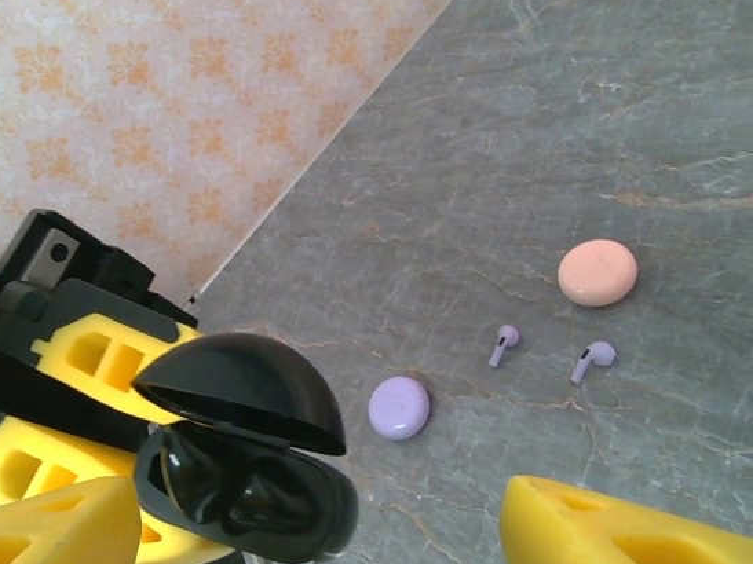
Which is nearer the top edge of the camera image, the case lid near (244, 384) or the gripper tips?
The case lid near (244, 384).
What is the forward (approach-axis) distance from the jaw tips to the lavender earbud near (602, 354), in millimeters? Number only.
224
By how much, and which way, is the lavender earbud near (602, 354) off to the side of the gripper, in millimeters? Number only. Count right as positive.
182
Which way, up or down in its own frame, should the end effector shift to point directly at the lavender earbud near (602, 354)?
down
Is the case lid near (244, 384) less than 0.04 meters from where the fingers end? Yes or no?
Yes.
